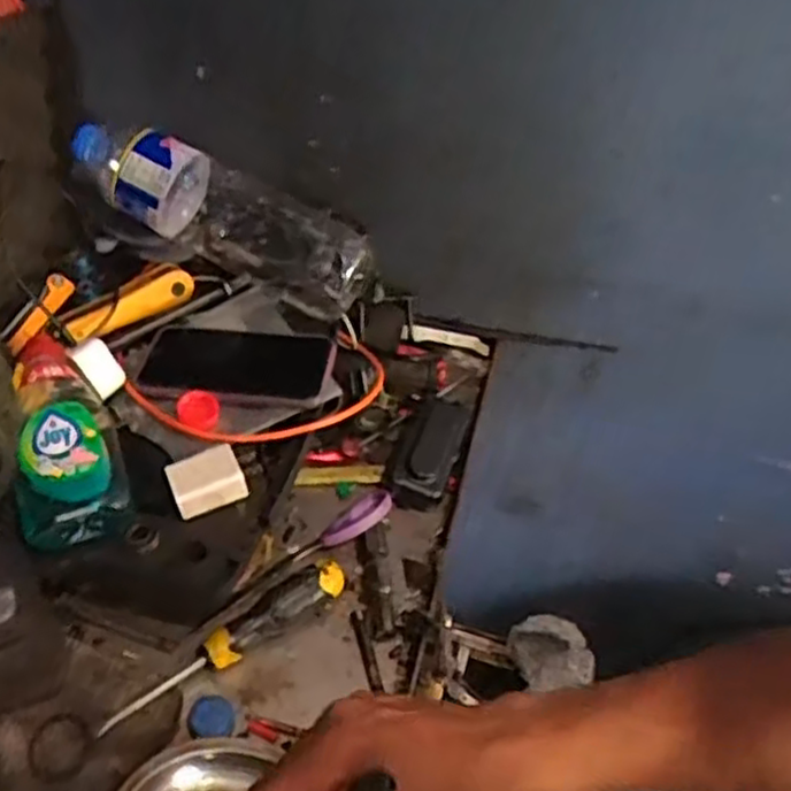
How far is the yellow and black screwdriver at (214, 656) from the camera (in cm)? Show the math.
Opposite edges: (98, 728), (346, 578)
Real size across the line of sight ≈ 20.2 cm
Apparent size = √((346 - 98)² + (728 - 578)²) = 290 px
Focal length ≈ 850 px
Distance from the camera = focal length × real size / apparent size = 850 × 20.2 / 290 = 59.2 cm
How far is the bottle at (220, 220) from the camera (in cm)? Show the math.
Opposite edges: (70, 147), (365, 288)
Real size across the line of sight ≈ 28.1 cm
Apparent size = √((365 - 70)² + (288 - 147)²) = 327 px
Distance from the camera = focal length × real size / apparent size = 850 × 28.1 / 327 = 73.0 cm
